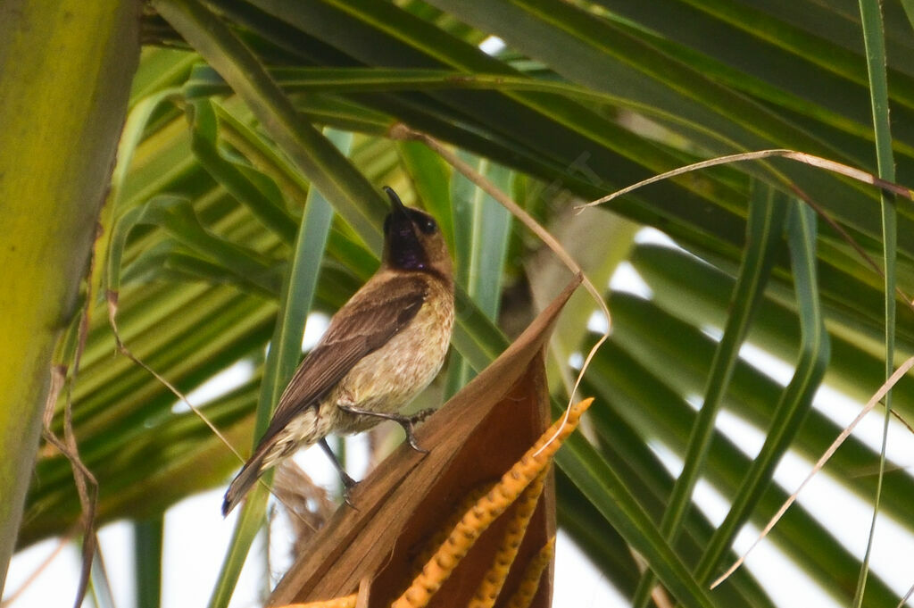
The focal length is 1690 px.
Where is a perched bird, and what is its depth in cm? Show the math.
Pixel: (368, 351)
Edges: (228, 513), (444, 244)
Size in pixels = √((444 - 228)² + (513 - 244)²) = 345 px
Real size ≈ 10.5 cm
Distance = focal length × real size / size in pixels = 1690 × 10.5 / 345 = 51.4 cm
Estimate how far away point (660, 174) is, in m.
0.377
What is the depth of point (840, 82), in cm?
36.5
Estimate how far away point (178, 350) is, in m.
0.494
